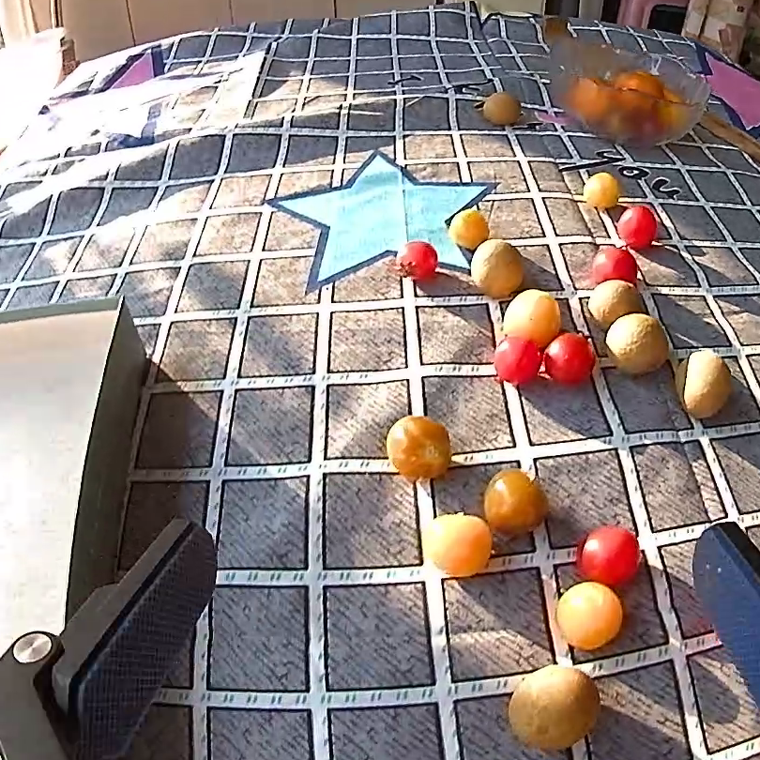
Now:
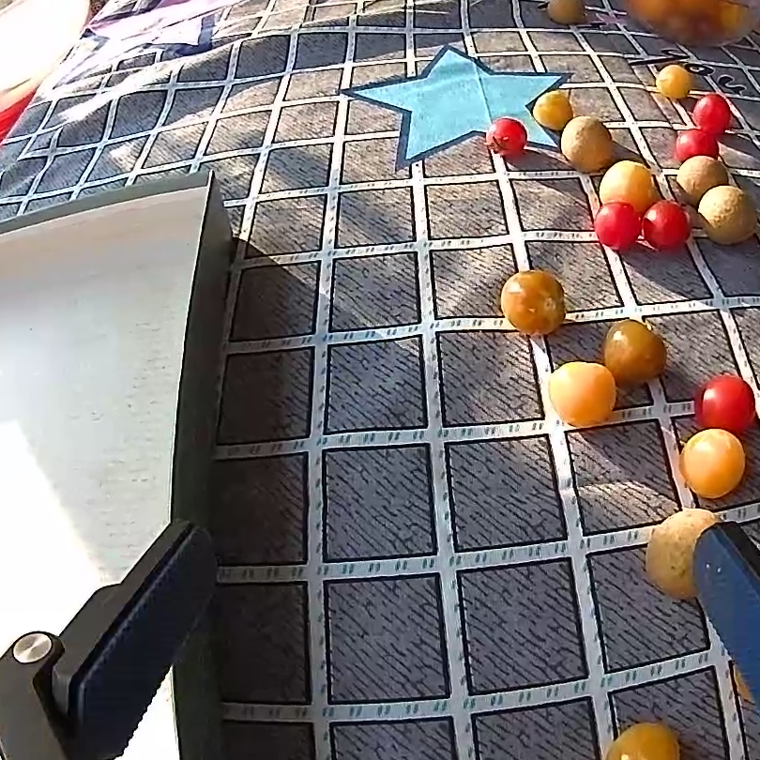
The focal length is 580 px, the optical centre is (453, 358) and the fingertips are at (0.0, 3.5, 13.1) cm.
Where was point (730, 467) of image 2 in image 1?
[605, 622]
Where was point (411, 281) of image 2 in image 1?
[306, 416]
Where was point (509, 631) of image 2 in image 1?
out of view
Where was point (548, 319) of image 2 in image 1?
[432, 466]
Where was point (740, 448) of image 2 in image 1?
[617, 602]
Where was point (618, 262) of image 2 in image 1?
[517, 398]
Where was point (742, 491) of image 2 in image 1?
[621, 641]
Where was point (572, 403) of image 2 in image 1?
[447, 554]
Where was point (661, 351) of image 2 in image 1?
[544, 501]
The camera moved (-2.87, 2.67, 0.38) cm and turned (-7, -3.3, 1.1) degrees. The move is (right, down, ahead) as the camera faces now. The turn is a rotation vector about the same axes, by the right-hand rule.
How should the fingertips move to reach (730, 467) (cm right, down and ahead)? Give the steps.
Match in image 1: (605, 622)
Lens distortion: too large to triangulate
Depth by eye ≈ 16.4 cm
Right of the camera ≈ 8.6 cm
Down from the camera ≈ 3.4 cm
Offset = (right, down, depth) - fingertips = (8.6, 3.4, 16.4) - (0.0, 3.5, 13.1) = (8.6, -0.1, 3.3) cm
Is that point where the fingertips would close? no
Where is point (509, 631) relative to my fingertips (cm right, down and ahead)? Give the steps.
Match in image 1: out of view, so can't triangulate
Depth by eye ≈ 15.2 cm
Right of the camera ≈ 1.6 cm
Down from the camera ≈ 7.8 cm
Offset = (right, down, depth) - fingertips = (1.6, 7.8, 15.2) - (0.0, 3.5, 13.1) = (1.6, 4.3, 2.1) cm
Is that point where the fingertips would close? no
